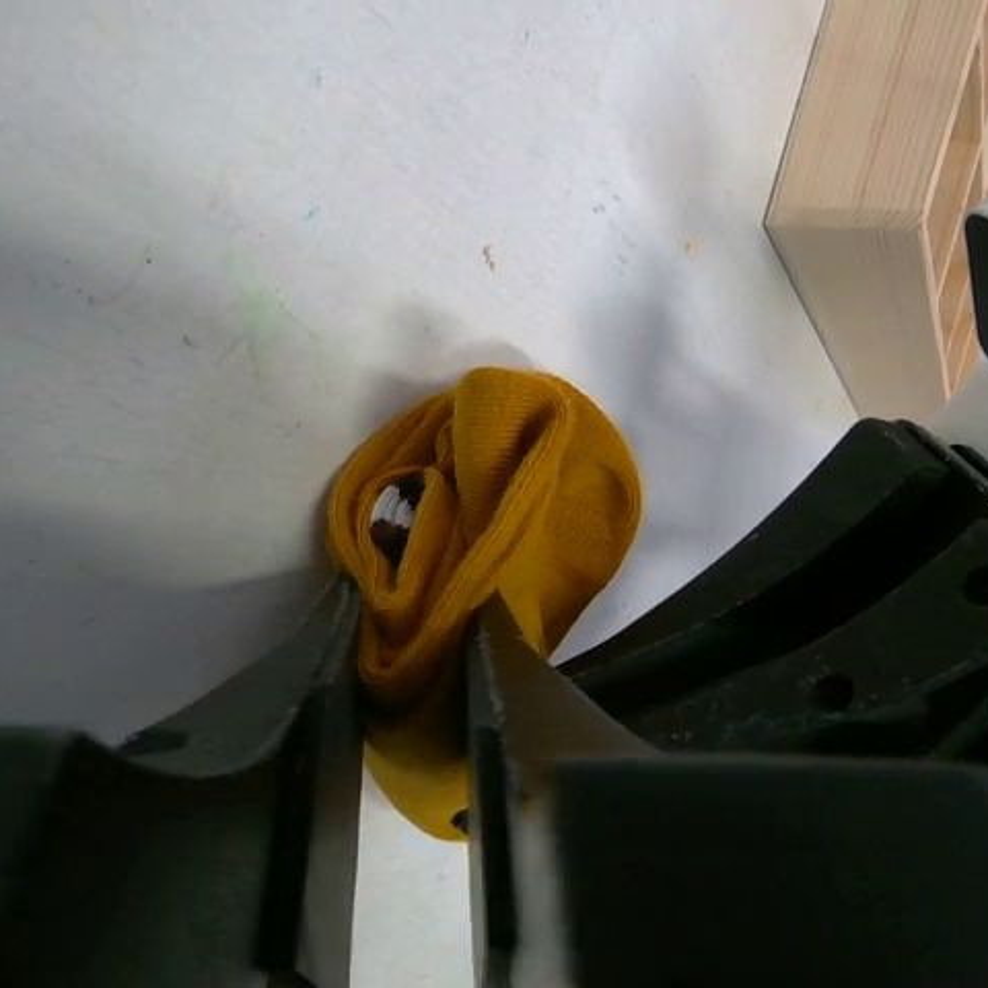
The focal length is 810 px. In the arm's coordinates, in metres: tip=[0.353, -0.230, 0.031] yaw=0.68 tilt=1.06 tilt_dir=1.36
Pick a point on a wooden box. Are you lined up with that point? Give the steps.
Wooden box: pixel (912, 128)
Spot straight below the gripper: (341, 569)
Error right in the picture: about 0.232 m
Error up in the picture: about 0.103 m
Picture right, in the arm's axes = (cos(yaw), sin(yaw)) = (cos(0.68), sin(0.68)) = (0.778, 0.629)
Picture up, in the arm's axes = (-sin(yaw), cos(yaw)) = (-0.629, 0.778)
Move = error right * picture right + error up * picture up = 0.232 * (0.778, 0.629) + 0.103 * (-0.629, 0.778) = (0.116, 0.226) m
Goal = tip + move = (0.353, -0.230) + (0.116, 0.226) = (0.469, -0.004) m
Length of the move = sqrt(0.116^2 + 0.226^2) = 0.254 m
Lined up (within 0.02 m)? 0.254 >= 0.02, so no
